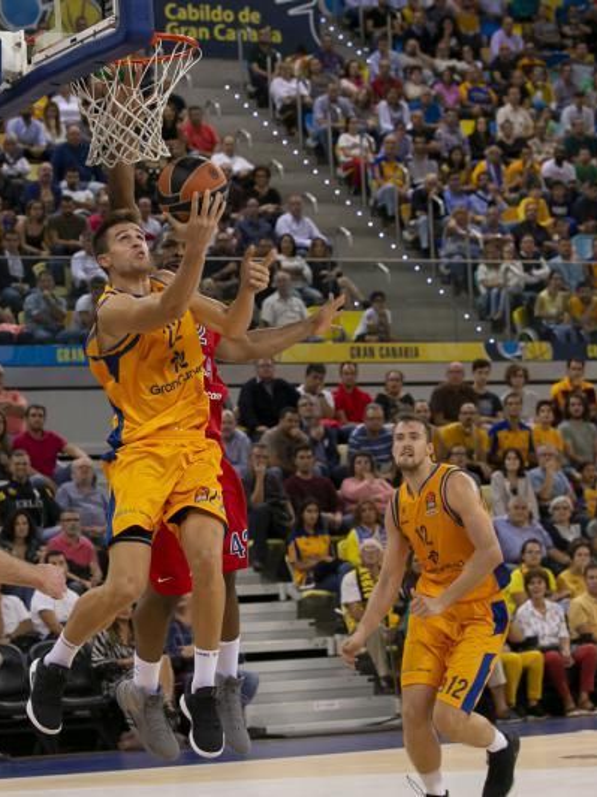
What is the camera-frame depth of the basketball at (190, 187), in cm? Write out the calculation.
Edge pixels: (165, 210), (220, 167)
Real span parallel to the image plane ≈ 30.7 cm
Span in pixels = √((220 - 165)² + (210 - 167)²) = 70 px
Focal length ≈ 1780 px
Distance from the camera = focal length × real span / span in pixels = 1780 × 30.7 / 70 = 780.7 cm
